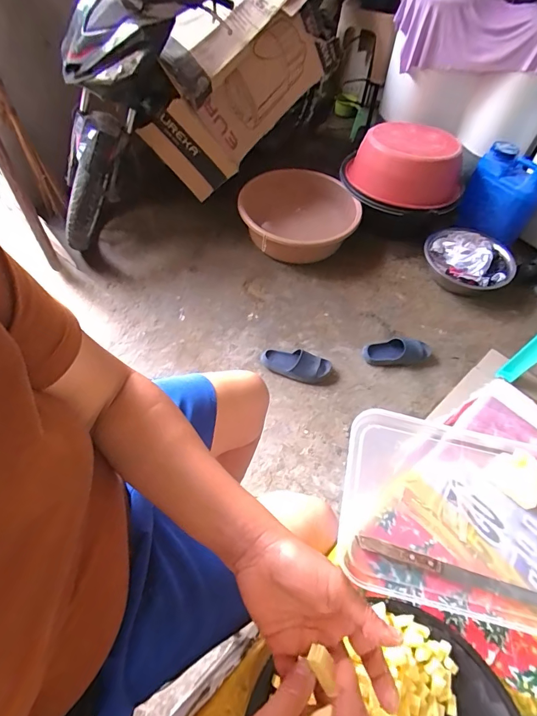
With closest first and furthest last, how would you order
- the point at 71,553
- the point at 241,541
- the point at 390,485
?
1. the point at 71,553
2. the point at 241,541
3. the point at 390,485

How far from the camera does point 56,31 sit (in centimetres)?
148.8

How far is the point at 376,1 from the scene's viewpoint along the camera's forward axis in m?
2.112

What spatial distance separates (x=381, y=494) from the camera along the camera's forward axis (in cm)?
54.8

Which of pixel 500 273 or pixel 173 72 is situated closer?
pixel 173 72

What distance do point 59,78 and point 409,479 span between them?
1912mm

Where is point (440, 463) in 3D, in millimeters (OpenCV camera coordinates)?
(253, 154, 580)

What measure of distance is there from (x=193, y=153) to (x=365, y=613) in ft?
5.832

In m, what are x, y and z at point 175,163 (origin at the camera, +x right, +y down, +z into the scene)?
(-0.409, -0.854, 1.738)

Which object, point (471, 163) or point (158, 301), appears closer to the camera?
point (158, 301)

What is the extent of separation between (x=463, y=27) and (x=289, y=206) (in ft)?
3.308

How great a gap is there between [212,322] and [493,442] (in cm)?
120.4

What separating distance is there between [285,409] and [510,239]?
1543mm

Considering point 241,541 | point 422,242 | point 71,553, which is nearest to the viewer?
point 71,553

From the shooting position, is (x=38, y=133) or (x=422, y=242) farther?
(x=422, y=242)

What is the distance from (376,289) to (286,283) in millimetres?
415

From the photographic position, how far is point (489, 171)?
188.0 centimetres

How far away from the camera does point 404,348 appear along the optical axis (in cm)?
159.4

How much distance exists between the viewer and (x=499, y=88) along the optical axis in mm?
1846

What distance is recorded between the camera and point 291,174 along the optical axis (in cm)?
186.7

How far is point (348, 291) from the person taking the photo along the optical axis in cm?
182.6

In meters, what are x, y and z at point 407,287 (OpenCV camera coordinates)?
(0.636, -0.322, 1.804)

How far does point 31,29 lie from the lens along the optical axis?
1.466 m
